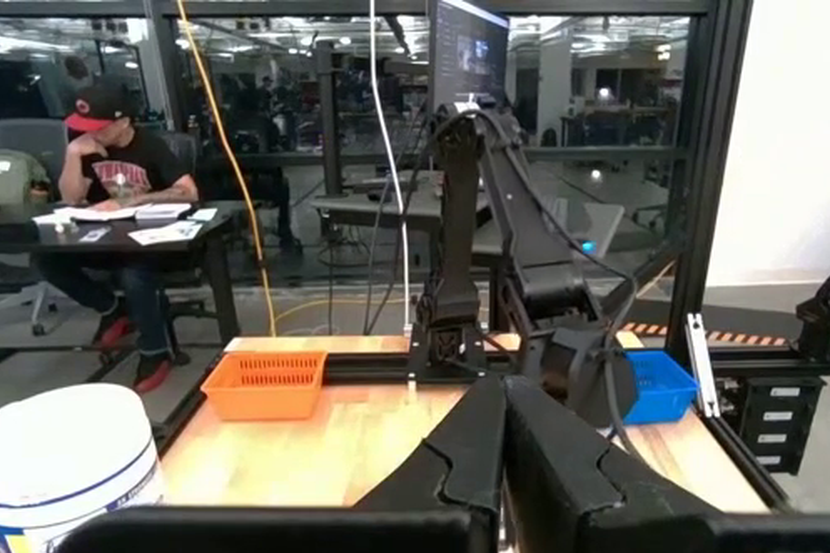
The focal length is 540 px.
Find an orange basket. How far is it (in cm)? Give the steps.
Position in the image: (242, 391)
Endpoints: (202, 387), (321, 385)
Size in pixels = sqrt((321 - 202)^2 + (387 - 385)^2) = 119 px
True size ≈ 15.8 cm
Depth = focal length * true size / size in pixels = 540 * 15.8 / 119 = 71.7 cm
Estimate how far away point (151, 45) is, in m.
2.977
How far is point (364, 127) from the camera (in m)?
2.973
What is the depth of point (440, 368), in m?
0.834
